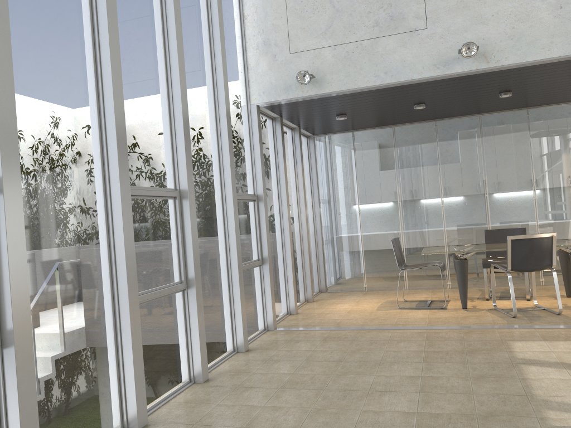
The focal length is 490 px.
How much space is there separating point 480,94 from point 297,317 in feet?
12.2

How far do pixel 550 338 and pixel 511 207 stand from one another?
3383 millimetres

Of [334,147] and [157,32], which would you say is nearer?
[157,32]

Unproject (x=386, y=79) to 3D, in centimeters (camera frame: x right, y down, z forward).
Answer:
(111, -147, 541)

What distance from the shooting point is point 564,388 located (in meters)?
3.38

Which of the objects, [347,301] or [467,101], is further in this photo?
[347,301]

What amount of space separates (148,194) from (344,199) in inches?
200

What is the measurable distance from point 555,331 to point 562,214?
3144 millimetres

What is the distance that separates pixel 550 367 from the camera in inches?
150

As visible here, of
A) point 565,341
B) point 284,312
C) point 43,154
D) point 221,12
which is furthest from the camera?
point 284,312

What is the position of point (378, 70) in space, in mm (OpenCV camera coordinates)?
(1027, -1579, 5437)

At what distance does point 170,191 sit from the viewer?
4.00 meters

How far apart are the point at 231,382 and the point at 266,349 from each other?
1007mm

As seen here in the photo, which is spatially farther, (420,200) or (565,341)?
(420,200)

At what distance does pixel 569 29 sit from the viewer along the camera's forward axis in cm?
487

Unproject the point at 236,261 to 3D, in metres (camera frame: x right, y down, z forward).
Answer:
(-0.50, 0.48, 4.99)

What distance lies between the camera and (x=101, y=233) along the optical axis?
10.5ft

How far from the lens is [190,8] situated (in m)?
4.69

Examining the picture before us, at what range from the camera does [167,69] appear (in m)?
4.15

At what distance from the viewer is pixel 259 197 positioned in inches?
231

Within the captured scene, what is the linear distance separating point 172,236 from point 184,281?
39cm

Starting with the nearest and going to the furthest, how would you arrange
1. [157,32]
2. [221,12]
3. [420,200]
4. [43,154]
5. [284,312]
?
[43,154], [157,32], [221,12], [284,312], [420,200]

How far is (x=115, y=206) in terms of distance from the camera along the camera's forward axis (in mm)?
3260
